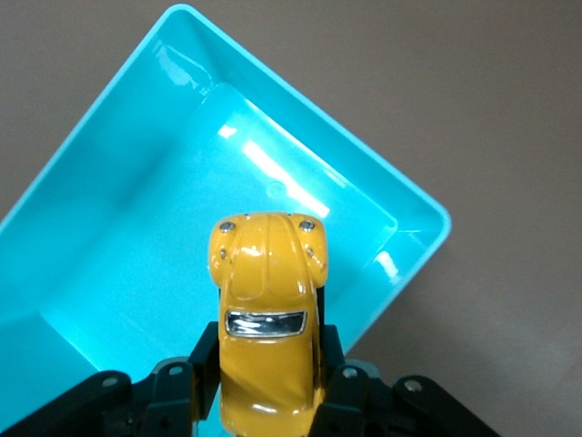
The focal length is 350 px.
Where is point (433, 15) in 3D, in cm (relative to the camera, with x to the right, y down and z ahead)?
(12.8, -19.0, 32.0)

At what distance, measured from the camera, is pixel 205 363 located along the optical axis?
12.7 cm

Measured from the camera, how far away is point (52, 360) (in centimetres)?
32.1

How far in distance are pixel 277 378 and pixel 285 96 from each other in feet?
0.630

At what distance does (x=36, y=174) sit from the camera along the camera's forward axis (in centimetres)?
35.5

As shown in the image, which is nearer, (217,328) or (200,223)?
(217,328)

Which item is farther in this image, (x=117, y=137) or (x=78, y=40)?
(x=78, y=40)

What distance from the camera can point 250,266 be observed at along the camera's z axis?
0.426 feet

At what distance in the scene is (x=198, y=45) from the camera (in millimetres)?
280

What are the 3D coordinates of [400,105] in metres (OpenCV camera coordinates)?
(0.098, -0.108, 0.323)

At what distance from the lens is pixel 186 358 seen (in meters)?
0.130

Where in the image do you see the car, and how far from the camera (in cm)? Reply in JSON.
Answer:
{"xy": [265, 318], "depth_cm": 12.9}

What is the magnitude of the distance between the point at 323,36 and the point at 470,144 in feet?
0.553

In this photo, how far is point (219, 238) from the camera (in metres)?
0.138

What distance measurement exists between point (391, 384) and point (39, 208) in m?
0.328

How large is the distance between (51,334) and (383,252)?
0.329 meters

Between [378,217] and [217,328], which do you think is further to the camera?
[378,217]

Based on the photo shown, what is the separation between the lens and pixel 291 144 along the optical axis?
0.332 metres
